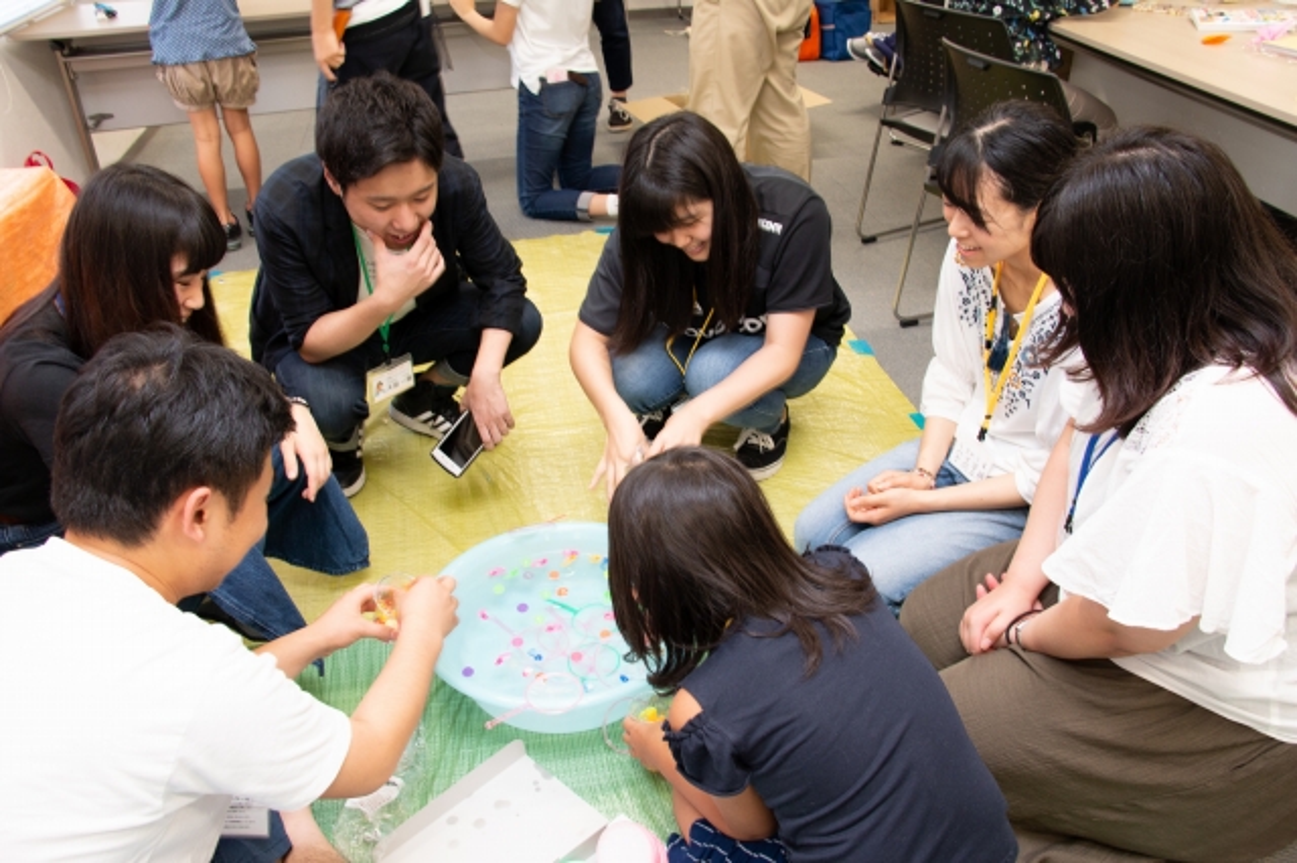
(1) At what distance from the camera does the lanyard located at [1012, 349] appear?
Solution: 2.54 meters.
(2) At what distance from the camera does the woman in white blouse located at [969, 373] appear?
Solution: 2.72 meters.
(3) At what distance from the camera does the woman in black t-shirt located at [706, 302] appear?
Solution: 2.96 meters.
(4) At what distance from the camera does the man with black hair located at [386, 276] appear?
Solution: 2.80 meters.
(5) At what distance from the camera does the spot at pixel [201, 513] appear?
Solution: 1.91 meters.
(6) At what distance from the camera does the spot at pixel [860, 367] appear?
Solution: 3.54 meters.
(7) what is distance of the spot at pixel [760, 201] to the camera
Solution: 2.83 meters.
(8) Please tell me the depth of the spot at pixel [957, 450] as seen from the camera.
Solution: 2.70 meters.
